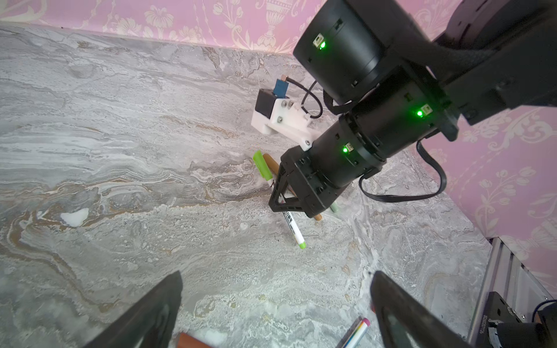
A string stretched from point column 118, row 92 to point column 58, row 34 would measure 14cm.
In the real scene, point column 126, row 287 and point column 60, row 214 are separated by 10cm, point to point.
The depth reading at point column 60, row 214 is 20cm.
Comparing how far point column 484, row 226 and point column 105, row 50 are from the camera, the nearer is point column 105, row 50.
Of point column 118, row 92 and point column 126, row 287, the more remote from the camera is point column 118, row 92.
